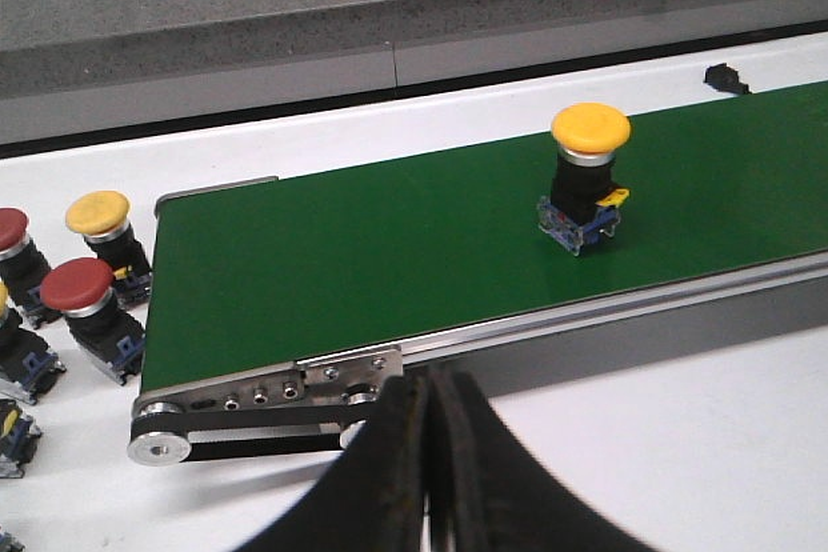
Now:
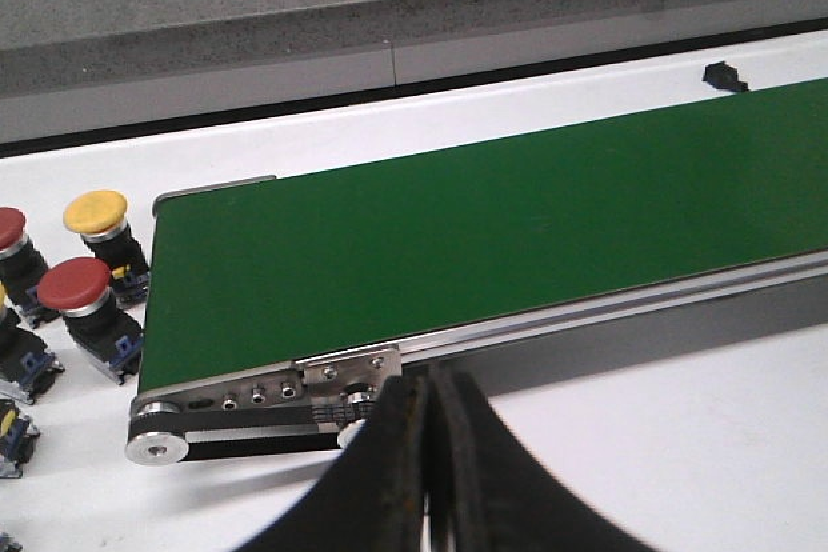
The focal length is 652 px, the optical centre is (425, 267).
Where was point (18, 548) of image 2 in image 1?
[19, 548]
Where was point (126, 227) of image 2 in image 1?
[128, 228]
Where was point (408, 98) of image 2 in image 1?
[410, 99]
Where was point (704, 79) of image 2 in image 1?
[705, 81]
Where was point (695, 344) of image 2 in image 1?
[696, 345]
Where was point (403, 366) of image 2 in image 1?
[404, 366]
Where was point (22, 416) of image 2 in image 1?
[23, 416]
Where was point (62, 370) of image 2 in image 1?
[63, 370]
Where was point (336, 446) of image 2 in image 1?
[338, 446]
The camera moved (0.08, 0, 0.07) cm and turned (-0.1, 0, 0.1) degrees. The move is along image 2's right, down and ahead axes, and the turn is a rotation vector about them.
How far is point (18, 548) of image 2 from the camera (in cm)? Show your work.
Match in image 1: (19, 548)
Lens distortion: small
Without the rotation = (19, 548) rotated by (0.1, 0, -0.1) degrees = (20, 547)
Shift in x = 20 - 18 = 2 px, too small to triangulate
Estimated depth ≈ 33.7 cm
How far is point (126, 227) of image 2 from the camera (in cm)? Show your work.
Match in image 1: (128, 228)
Lens distortion: small
Without the rotation = (128, 228) rotated by (0.1, 0, -0.1) degrees = (128, 227)
Shift in x = 128 - 126 = 2 px, too small to triangulate
Estimated depth ≈ 42.2 cm
